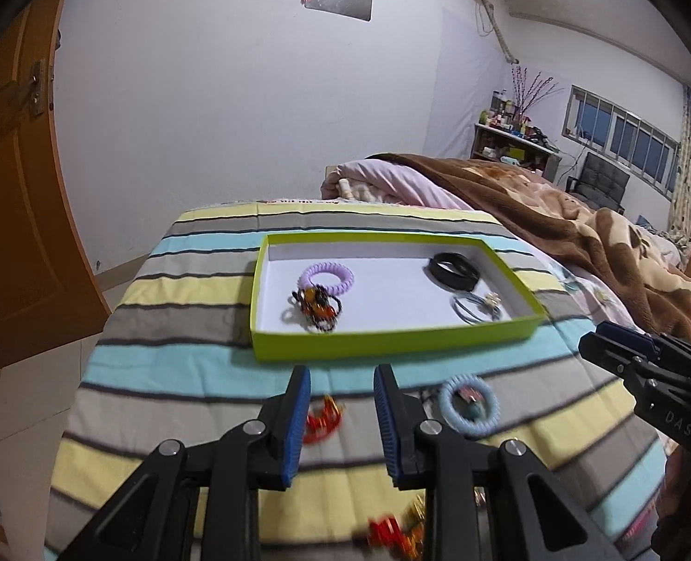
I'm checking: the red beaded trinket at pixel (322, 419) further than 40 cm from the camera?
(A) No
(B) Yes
(A)
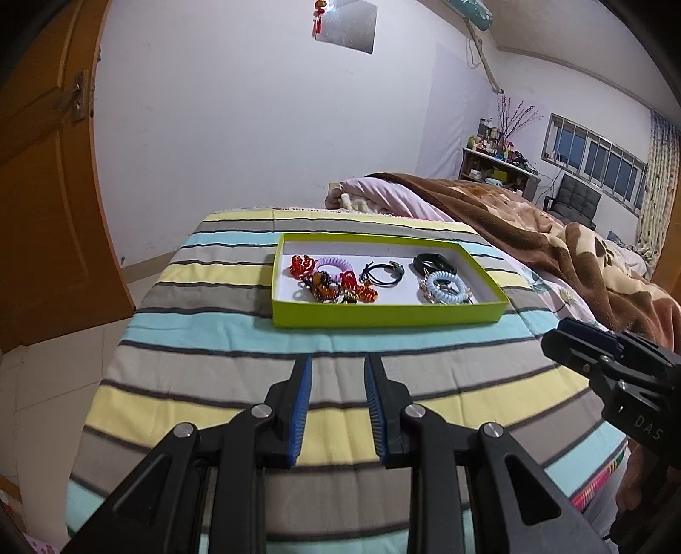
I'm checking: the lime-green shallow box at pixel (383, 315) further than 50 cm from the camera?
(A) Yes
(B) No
(B)
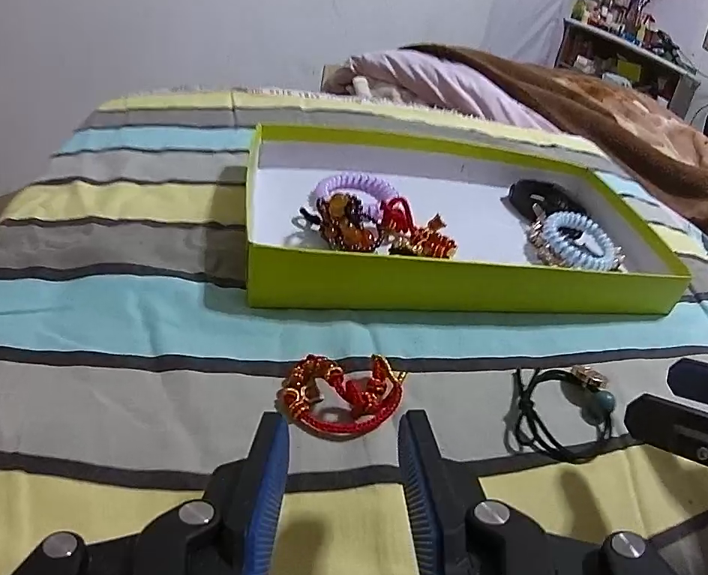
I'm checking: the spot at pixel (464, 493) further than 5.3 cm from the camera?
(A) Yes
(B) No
(A)
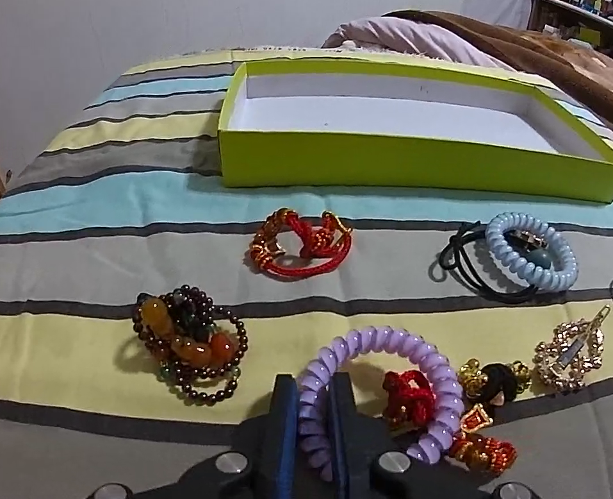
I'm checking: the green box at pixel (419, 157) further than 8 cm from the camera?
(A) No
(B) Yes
(B)
